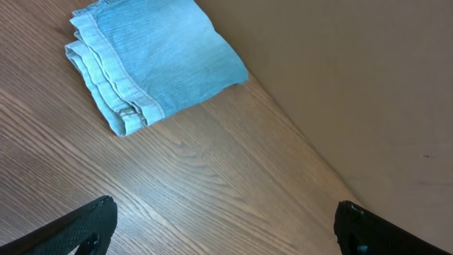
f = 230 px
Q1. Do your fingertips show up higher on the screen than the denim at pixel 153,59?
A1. Nope.

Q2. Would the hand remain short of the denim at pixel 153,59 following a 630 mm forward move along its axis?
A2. Nope

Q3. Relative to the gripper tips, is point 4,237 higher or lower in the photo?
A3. In the photo, point 4,237 appears lower than the gripper tips.

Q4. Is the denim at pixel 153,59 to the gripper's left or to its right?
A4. Left, as far as I can tell.

